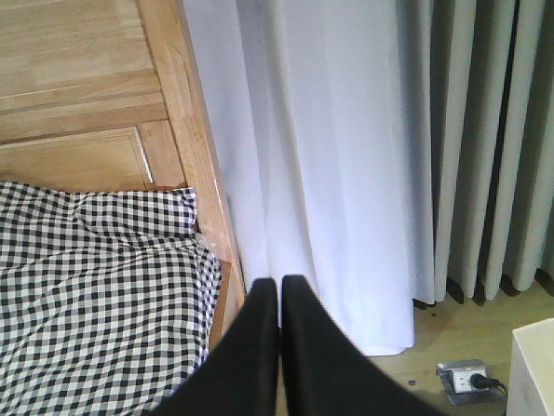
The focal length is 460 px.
distance from camera to the surface at (500, 165)? A rough figure will do. Spell it out.
one thousand one hundred eighteen millimetres
Does the surface at (332, 208) appear closer to the camera than the surface at (98, 306) in this picture? Reply YES or NO.
NO
quick check: the surface at (496, 241) or the surface at (45, 97) closer to cam?
the surface at (45, 97)
With the surface at (84, 83) as zero, what's the depth of the surface at (437, 358)? A rough figure will do. Spell it out.
three hundred ninety-eight millimetres
I'd like to know the distance between the surface at (84, 83) and the surface at (332, 208). A rough figure will do. Spell it out.
five hundred fifty-eight millimetres
